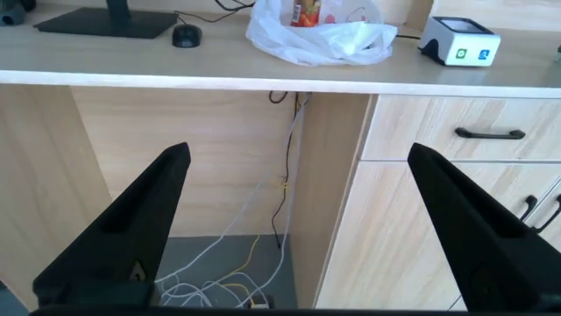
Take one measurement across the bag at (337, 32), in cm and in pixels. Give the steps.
Real span ≈ 25.9 cm
Edges: (246, 32), (396, 32)
Span in the image = 396 − 246 = 150 px
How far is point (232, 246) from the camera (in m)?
1.258
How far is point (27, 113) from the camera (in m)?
0.705
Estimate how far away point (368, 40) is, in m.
0.412
